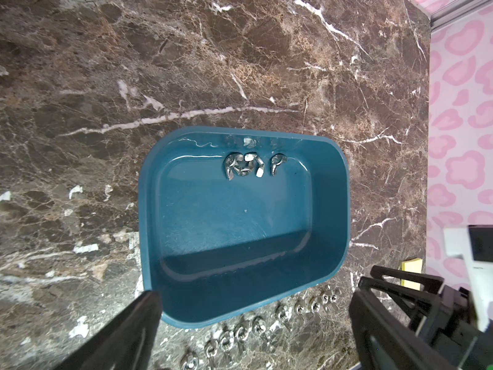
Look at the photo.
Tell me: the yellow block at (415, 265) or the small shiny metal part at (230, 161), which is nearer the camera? small shiny metal part
